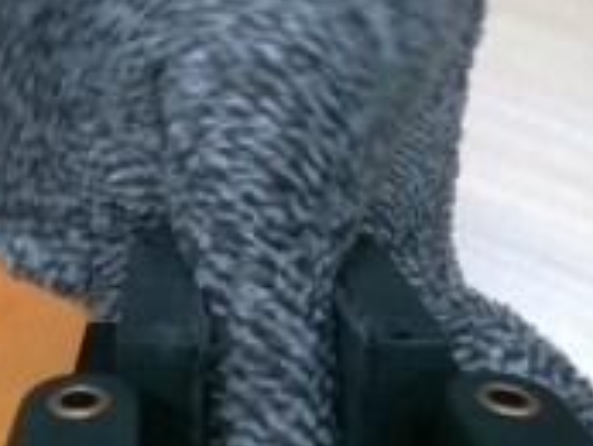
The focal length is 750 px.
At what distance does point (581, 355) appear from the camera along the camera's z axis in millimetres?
252

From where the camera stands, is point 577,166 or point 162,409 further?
point 577,166

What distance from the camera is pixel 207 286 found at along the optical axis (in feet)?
0.27

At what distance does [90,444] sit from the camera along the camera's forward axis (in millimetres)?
61

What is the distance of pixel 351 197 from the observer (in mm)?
85

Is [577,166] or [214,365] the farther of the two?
[577,166]

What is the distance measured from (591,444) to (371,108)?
4.0 centimetres

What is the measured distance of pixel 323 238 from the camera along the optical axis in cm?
8.3

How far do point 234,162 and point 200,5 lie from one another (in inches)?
0.71

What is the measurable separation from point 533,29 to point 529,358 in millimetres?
253

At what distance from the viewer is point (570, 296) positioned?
0.26 metres

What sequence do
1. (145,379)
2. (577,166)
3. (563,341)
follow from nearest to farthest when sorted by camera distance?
(145,379)
(563,341)
(577,166)

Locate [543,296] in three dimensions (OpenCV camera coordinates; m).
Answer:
(0.080, 0.025, 0.261)

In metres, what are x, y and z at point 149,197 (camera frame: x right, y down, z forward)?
(-0.018, -0.003, 0.088)

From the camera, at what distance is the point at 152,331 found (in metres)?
0.07

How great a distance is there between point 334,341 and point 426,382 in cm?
1.1

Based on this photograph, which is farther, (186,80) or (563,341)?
(563,341)

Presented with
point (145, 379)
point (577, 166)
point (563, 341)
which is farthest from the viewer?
point (577, 166)

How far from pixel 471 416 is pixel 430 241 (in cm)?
4.2

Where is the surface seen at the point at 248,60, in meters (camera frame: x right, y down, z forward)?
(-0.005, -0.018, 0.081)

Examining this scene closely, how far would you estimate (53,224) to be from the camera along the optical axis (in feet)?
0.29

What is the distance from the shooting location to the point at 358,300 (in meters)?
0.08

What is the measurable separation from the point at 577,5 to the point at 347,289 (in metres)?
0.29
